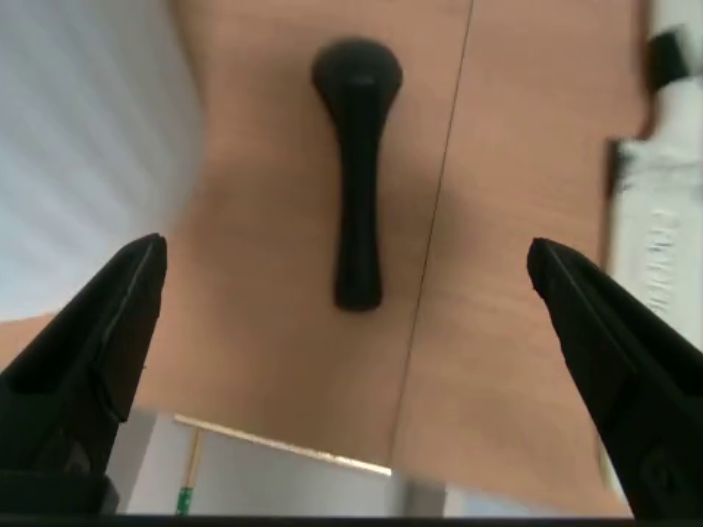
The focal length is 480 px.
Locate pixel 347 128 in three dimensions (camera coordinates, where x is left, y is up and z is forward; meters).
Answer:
(0.002, 0.060, 0.213)

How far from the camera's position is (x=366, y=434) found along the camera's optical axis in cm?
18.4

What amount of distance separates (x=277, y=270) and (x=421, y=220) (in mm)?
67

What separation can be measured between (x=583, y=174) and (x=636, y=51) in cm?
8.1

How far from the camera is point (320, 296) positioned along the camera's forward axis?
0.654ft

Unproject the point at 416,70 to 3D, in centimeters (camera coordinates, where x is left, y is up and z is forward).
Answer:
(-3.2, 9.6, 24.2)

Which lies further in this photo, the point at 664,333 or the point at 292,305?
the point at 292,305

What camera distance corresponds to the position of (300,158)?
0.219 meters

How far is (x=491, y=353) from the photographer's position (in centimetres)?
19.7

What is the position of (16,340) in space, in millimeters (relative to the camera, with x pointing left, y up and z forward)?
(140, -32, 189)

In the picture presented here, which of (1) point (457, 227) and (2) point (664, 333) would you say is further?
(1) point (457, 227)

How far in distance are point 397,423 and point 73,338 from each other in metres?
0.133

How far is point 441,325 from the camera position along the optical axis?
19.9cm

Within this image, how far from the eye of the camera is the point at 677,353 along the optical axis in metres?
0.087

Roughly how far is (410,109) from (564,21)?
102mm

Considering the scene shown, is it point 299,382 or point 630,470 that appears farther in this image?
point 299,382

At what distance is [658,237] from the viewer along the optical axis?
8.17 inches

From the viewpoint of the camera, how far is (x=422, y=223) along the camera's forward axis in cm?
21.4

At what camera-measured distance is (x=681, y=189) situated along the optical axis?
0.219 m

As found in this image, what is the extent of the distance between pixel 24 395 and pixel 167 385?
0.121 meters

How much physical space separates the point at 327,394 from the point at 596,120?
0.181 m
